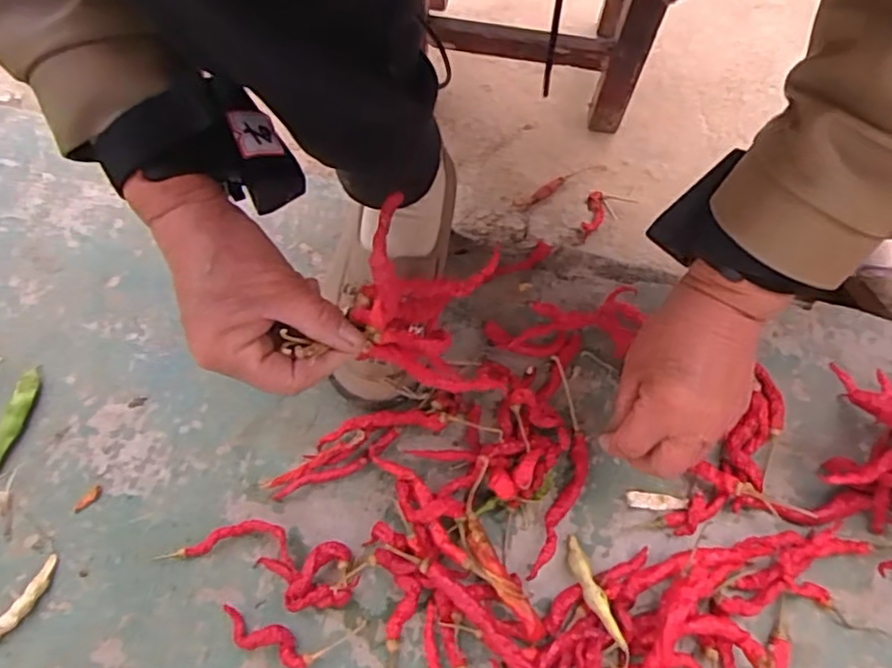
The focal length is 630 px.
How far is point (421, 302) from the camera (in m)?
0.307
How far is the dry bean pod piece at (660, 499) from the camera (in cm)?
42.7
